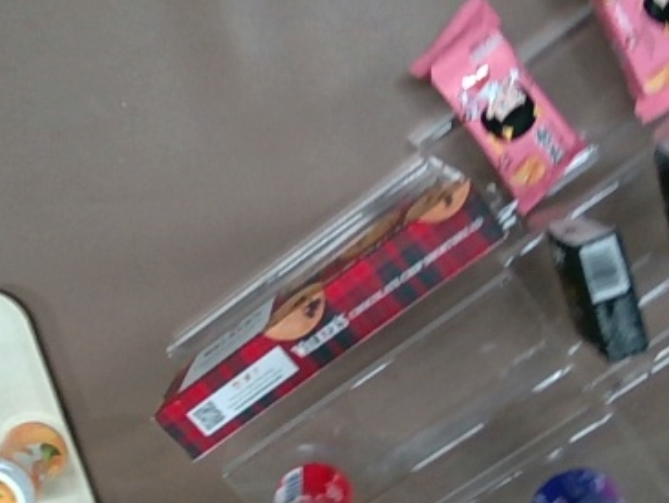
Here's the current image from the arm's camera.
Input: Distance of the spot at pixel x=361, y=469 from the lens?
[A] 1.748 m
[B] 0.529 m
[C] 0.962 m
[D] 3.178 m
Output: [B]
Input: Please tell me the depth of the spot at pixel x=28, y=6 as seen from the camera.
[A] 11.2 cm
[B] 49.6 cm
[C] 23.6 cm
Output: [B]
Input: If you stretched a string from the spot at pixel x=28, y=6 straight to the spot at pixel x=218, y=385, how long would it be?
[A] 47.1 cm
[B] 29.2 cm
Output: [B]
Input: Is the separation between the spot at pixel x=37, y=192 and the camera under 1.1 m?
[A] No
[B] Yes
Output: [B]
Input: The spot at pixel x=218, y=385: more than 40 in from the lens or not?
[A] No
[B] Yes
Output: [A]
